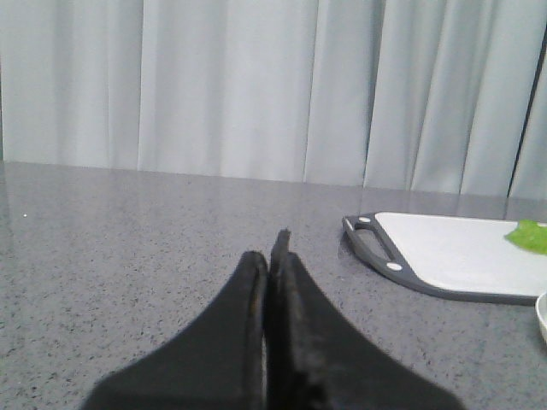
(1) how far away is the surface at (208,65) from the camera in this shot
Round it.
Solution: about 75 centimetres
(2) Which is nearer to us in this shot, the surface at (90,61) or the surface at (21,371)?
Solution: the surface at (21,371)
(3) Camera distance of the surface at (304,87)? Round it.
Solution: about 76 centimetres
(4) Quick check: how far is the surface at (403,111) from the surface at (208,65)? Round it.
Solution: about 36 centimetres
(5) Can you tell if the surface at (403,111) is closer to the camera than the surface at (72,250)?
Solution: no
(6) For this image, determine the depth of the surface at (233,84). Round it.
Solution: about 76 centimetres
